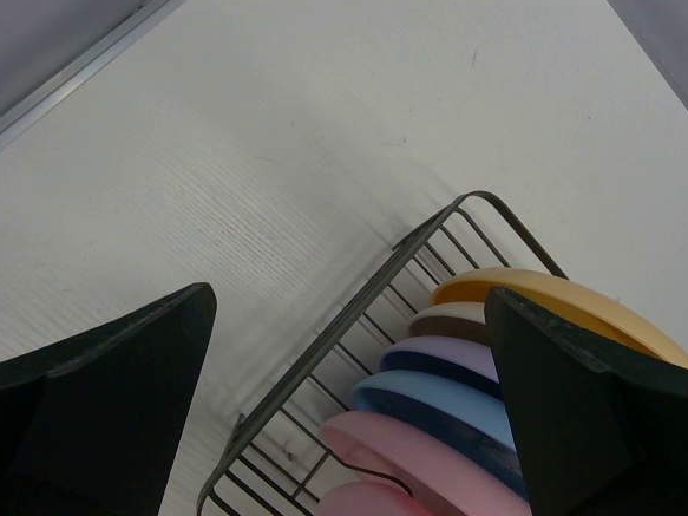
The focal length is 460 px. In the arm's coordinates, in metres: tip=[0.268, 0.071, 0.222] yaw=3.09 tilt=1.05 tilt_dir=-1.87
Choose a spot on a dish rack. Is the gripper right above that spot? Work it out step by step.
Dish rack: pixel (260, 469)
Spot straight below the gripper: (249, 293)
Gap right in the picture ~ 0.010 m
Gap up in the picture ~ -0.126 m
Picture right, in the arm's axes = (cos(yaw), sin(yaw)) = (cos(3.09), sin(3.09)) = (-0.999, 0.052)
Picture up, in the arm's axes = (-sin(yaw), cos(yaw)) = (-0.052, -0.999)
Move = gap right * picture right + gap up * picture up = 0.010 * (-0.999, 0.052) + (-0.126) * (-0.052, -0.999) = (-0.003, 0.126) m
Target = tip + move = (0.268, 0.071) + (-0.003, 0.126) = (0.265, 0.197) m
Distance to move = sqrt((-0.003)**2 + 0.126**2) = 0.126 m
Lined up (within 0.02 m)? 0.126 >= 0.02, so no
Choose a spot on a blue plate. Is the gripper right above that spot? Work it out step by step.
Blue plate: pixel (446, 409)
Spot straight below the gripper: (249, 293)
Gap right in the picture ~ 0.071 m
Gap up in the picture ~ -0.055 m
Picture right, in the arm's axes = (cos(yaw), sin(yaw)) = (cos(3.09), sin(3.09)) = (-0.999, 0.052)
Picture up, in the arm's axes = (-sin(yaw), cos(yaw)) = (-0.052, -0.999)
Move = gap right * picture right + gap up * picture up = 0.071 * (-0.999, 0.052) + (-0.055) * (-0.052, -0.999) = (-0.068, 0.059) m
Target = tip + move = (0.268, 0.071) + (-0.068, 0.059) = (0.200, 0.130) m
Distance to move = sqrt((-0.068)**2 + 0.059**2) = 0.090 m
Lined up (within 0.02 m)? 0.090 >= 0.02, so no
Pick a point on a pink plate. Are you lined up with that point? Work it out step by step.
Pink plate: pixel (449, 485)
Spot straight below the gripper: (249, 293)
Gap right in the picture ~ 0.063 m
Gap up in the picture ~ -0.085 m
Picture right, in the arm's axes = (cos(yaw), sin(yaw)) = (cos(3.09), sin(3.09)) = (-0.999, 0.052)
Picture up, in the arm's axes = (-sin(yaw), cos(yaw)) = (-0.052, -0.999)
Move = gap right * picture right + gap up * picture up = 0.063 * (-0.999, 0.052) + (-0.085) * (-0.052, -0.999) = (-0.059, 0.088) m
Target = tip + move = (0.268, 0.071) + (-0.059, 0.088) = (0.209, 0.159) m
Distance to move = sqrt((-0.059)**2 + 0.088**2) = 0.106 m
Lined up (within 0.02 m)? 0.106 >= 0.02, so no
